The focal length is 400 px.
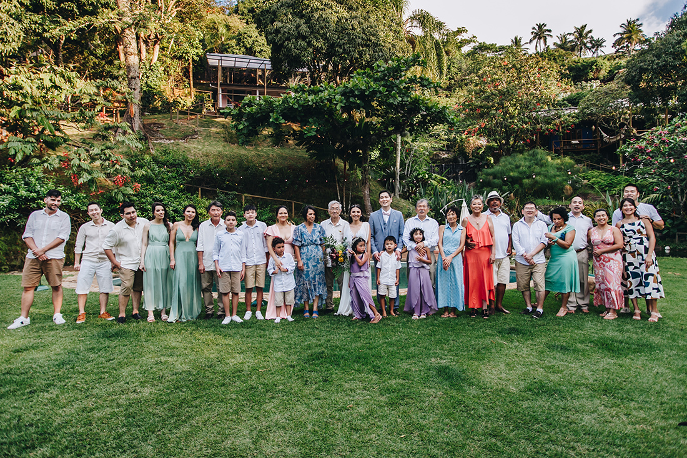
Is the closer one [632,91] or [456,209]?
[456,209]

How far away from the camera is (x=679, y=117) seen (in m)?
12.4

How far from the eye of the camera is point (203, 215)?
12547 millimetres

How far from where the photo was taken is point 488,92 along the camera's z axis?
16.3 metres

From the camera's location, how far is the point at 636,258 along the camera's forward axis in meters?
5.14

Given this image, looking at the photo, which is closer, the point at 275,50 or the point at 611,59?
the point at 275,50

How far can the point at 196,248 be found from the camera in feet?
17.3

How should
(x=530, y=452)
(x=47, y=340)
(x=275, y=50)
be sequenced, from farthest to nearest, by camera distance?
(x=275, y=50) → (x=47, y=340) → (x=530, y=452)

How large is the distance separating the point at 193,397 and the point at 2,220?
9125 millimetres

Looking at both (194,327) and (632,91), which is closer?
(194,327)

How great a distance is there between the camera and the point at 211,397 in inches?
122

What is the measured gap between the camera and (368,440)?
2.58m

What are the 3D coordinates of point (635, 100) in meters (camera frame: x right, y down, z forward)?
(11.78, -5.19, 16.33)

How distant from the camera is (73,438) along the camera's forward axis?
8.47 ft

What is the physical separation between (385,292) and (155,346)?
112 inches

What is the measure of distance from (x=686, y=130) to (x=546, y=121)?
6518mm

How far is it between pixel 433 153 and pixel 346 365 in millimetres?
16246

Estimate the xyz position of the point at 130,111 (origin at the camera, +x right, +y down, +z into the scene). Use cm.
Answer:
(-767, -423, 1459)

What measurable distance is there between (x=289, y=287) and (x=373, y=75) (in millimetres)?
7356

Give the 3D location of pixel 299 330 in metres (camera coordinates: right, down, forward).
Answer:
(-0.52, 1.20, 4.81)

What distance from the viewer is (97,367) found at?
143 inches

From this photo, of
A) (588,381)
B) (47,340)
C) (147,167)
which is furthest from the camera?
(147,167)

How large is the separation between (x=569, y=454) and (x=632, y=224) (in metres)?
3.85
